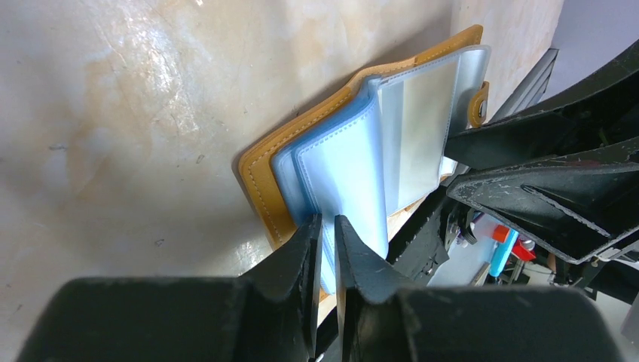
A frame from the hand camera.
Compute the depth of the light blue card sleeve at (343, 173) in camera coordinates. 140 mm
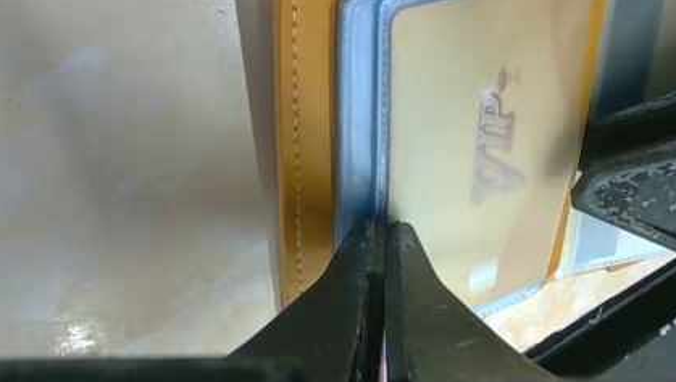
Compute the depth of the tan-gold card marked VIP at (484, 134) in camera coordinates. 148 mm
